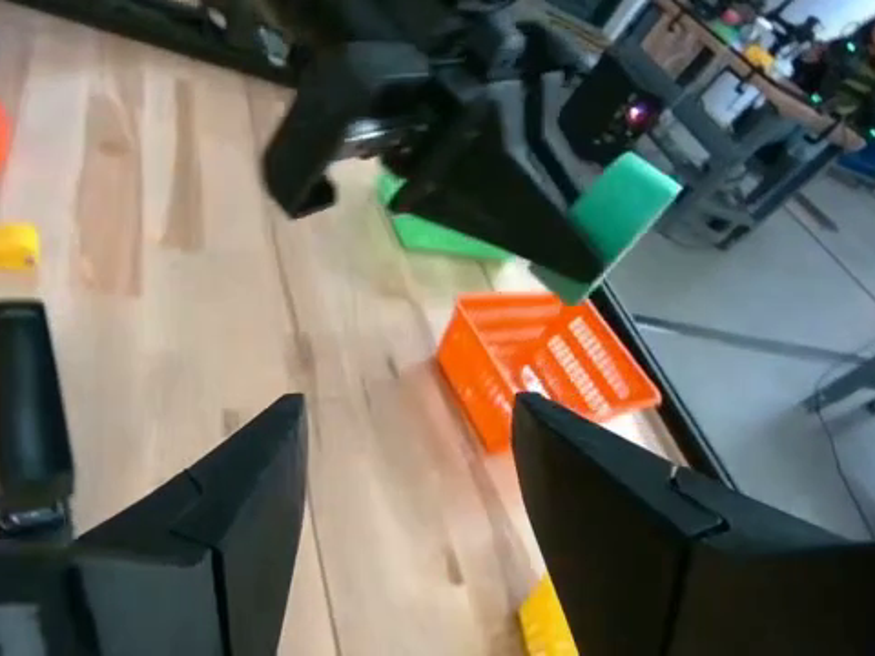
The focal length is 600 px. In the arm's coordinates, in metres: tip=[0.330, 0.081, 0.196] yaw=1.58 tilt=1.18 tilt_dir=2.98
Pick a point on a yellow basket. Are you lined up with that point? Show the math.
Yellow basket: pixel (542, 613)
Spot straight below the gripper: below the picture
Error right in the picture ≈ 0.168 m
Error up in the picture ≈ 0.051 m
Picture right, in the arm's axes = (cos(yaw), sin(yaw)) = (cos(1.58), sin(1.58)) = (-0.009, 1.000)
Picture up, in the arm's axes = (-sin(yaw), cos(yaw)) = (-1.000, -0.009)
Move = error right * picture right + error up * picture up = 0.168 * (-0.009, 1.000) + 0.051 * (-1.000, -0.009) = (-0.053, 0.168) m
Goal = tip + move = (0.330, 0.081) + (-0.053, 0.168) = (0.277, 0.249) m
Length of the move = sqrt((-0.053)^2 + 0.168^2) = 0.176 m
Lined up (within 0.02 m)? 0.176 >= 0.02, so no
